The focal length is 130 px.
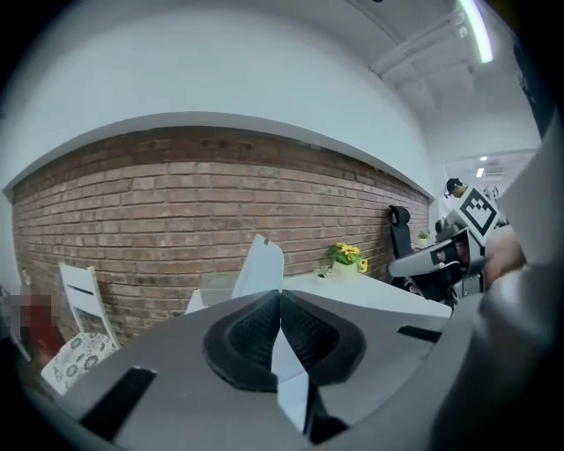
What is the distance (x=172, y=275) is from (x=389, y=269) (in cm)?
68.1

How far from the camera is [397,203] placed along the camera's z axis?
102.8 cm

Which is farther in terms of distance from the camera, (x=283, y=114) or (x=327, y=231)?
(x=327, y=231)

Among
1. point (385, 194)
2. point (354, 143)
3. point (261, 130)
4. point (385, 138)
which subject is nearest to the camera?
point (261, 130)

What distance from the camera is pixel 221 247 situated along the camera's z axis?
514 mm

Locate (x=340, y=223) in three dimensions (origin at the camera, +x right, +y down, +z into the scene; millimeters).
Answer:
(355, -13, 737)

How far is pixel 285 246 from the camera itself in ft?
2.02

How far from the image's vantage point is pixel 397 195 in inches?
40.14

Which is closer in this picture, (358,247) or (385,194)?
(358,247)

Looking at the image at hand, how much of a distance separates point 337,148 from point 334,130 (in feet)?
0.34

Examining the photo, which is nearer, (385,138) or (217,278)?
(217,278)

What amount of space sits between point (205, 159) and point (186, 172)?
9.3cm

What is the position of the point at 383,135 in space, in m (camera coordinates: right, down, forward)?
(0.757, -0.661, 0.709)

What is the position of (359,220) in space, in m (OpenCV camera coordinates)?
(0.532, -0.033, 0.804)

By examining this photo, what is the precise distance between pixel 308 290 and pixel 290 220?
316mm

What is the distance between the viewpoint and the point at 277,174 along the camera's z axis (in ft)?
1.92

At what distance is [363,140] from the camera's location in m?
0.61

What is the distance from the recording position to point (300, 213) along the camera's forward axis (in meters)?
0.64

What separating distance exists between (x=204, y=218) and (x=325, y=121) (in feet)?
2.26

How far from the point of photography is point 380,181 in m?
0.89

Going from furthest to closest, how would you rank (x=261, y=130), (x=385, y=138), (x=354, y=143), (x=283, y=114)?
(x=385, y=138), (x=354, y=143), (x=261, y=130), (x=283, y=114)

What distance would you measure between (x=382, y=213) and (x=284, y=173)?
0.89 m

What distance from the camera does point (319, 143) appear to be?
0.58 meters
